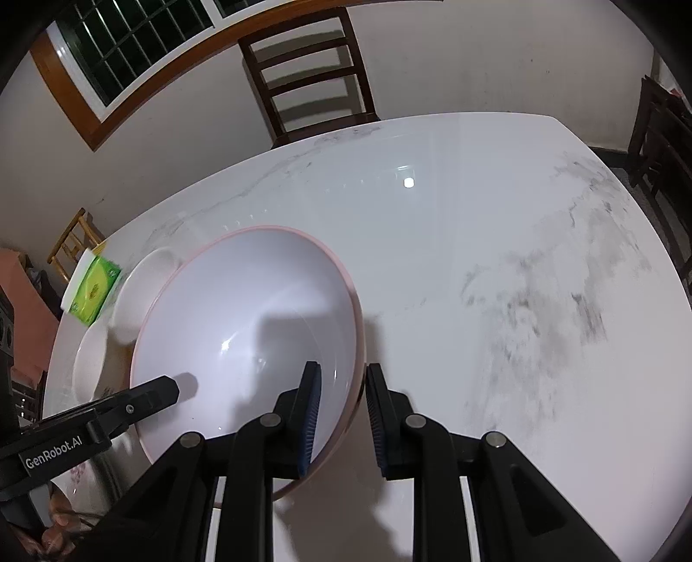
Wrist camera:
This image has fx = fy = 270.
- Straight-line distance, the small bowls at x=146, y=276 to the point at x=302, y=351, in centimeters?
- 22.3 centimeters
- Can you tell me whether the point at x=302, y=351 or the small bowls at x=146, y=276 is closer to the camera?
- the point at x=302, y=351
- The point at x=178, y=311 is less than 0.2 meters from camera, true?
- yep
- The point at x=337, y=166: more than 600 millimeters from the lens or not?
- nope
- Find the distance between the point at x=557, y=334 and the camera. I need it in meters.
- 0.155 meters
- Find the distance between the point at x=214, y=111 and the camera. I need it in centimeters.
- 73.0 centimeters
